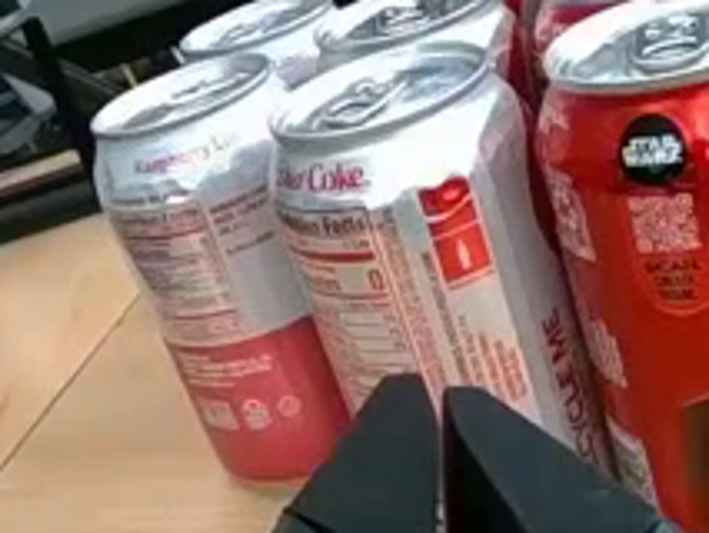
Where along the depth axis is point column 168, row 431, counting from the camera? Maybe 0.392 m.
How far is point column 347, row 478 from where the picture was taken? That's 0.081 m.
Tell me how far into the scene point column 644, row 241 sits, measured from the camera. Maybe 0.218 m.
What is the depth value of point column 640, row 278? It's 0.223 m away.
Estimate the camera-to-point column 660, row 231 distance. Point column 660, row 231 sits about 0.216 m away.
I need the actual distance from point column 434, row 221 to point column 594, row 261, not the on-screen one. It comes to 0.035 m.
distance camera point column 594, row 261 The camera is 0.227 m from point column 594, row 261.
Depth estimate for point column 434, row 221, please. 0.232 m, roughly.
